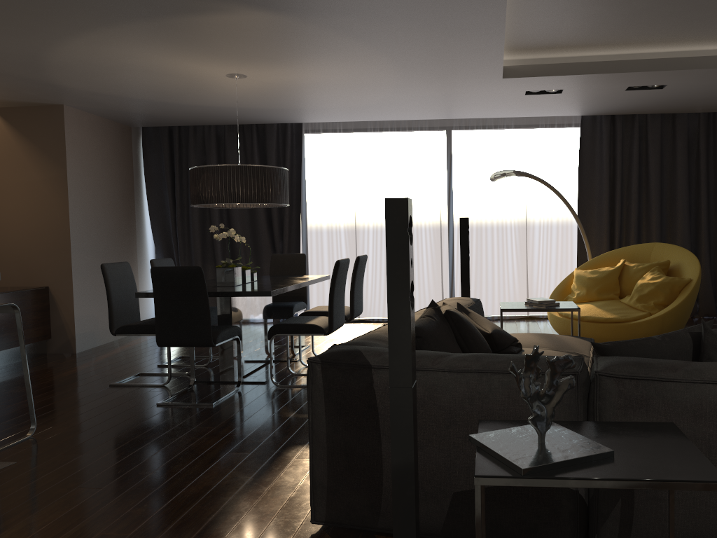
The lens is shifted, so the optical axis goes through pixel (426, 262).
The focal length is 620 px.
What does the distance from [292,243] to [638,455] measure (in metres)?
6.65

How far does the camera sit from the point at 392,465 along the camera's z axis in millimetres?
1911

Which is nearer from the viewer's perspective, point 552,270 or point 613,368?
point 613,368

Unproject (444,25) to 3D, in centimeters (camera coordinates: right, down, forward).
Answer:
(12, -154, 401)

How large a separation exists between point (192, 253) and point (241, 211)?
0.79 m

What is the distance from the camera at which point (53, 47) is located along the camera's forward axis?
14.1 ft

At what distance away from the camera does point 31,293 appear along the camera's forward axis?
19.7 feet

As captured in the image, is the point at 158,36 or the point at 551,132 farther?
the point at 551,132

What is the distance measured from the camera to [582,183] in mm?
7509

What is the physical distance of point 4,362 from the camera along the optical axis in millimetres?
5728

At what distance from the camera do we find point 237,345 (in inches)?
185

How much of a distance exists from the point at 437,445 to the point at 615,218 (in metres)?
5.89

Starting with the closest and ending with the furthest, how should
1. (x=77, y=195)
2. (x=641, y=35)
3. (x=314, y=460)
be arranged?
(x=314, y=460), (x=641, y=35), (x=77, y=195)

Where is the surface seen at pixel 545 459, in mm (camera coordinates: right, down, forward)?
(302, 500, 1570)

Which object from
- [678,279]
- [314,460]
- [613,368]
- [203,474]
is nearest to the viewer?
[613,368]

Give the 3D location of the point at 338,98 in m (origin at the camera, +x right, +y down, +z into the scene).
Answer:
(-0.87, -1.63, 6.11)

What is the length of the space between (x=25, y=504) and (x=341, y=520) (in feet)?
4.86

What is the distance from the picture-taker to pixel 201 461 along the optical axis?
126 inches

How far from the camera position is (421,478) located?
2224 mm

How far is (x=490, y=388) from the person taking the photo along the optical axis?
86.0 inches

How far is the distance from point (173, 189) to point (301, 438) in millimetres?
5300

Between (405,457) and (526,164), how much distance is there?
20.9ft

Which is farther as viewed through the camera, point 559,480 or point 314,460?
point 314,460
